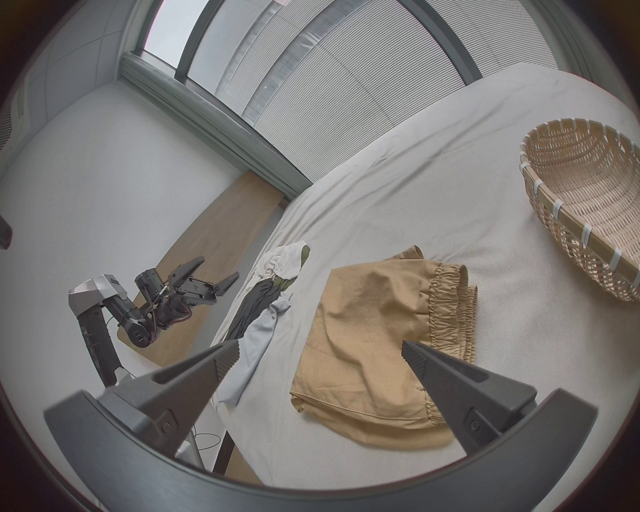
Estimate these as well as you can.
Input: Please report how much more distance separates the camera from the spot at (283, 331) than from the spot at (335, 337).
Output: ~19.2cm
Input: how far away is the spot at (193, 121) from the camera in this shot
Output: ~98.3cm
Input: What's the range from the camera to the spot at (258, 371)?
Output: ~38.3cm
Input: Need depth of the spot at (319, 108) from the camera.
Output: ~93.2cm
